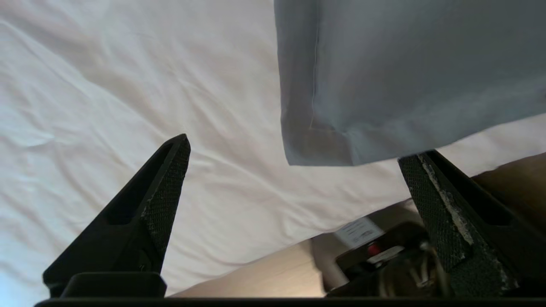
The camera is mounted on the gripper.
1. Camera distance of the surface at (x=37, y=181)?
Around 42.6 centimetres.
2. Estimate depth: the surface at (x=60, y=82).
Around 30.1 centimetres.
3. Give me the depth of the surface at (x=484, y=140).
Around 21.2 centimetres.
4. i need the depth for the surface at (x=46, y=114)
Around 33.2 centimetres.
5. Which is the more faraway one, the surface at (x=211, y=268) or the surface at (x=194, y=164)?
The surface at (x=211, y=268).
